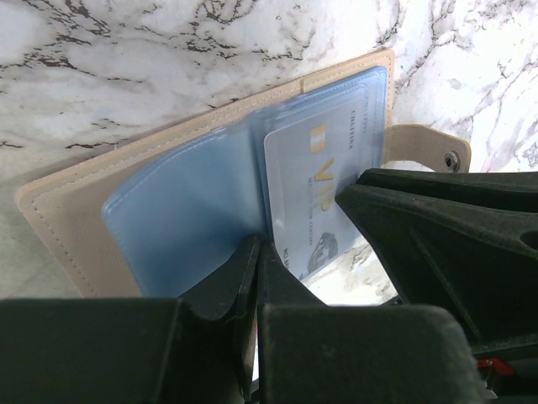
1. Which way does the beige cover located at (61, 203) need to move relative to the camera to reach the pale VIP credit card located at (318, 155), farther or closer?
Farther
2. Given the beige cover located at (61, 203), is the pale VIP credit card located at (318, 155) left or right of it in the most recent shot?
Right
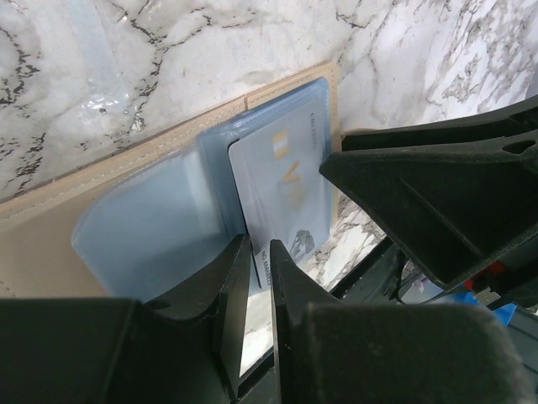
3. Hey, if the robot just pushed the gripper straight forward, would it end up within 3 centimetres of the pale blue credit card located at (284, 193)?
Yes
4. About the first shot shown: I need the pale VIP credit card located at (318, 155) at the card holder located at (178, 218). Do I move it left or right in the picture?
Left
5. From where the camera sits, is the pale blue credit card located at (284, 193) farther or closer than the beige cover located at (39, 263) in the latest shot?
Farther
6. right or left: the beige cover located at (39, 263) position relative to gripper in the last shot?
Left
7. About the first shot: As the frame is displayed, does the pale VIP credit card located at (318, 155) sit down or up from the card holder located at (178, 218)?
Up
